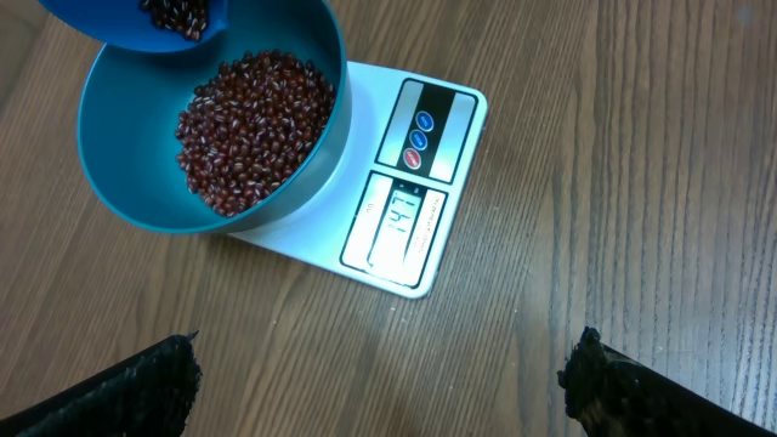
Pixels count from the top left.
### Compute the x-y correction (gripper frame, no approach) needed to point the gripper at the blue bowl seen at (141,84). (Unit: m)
0.166 m left and 0.038 m up

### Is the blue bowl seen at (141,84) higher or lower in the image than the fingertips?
higher

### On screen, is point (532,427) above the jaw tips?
no

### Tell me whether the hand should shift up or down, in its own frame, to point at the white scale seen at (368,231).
down

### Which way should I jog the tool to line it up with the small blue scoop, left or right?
left

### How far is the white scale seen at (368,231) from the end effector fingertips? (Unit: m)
0.173 m

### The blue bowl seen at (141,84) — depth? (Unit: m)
0.262 m

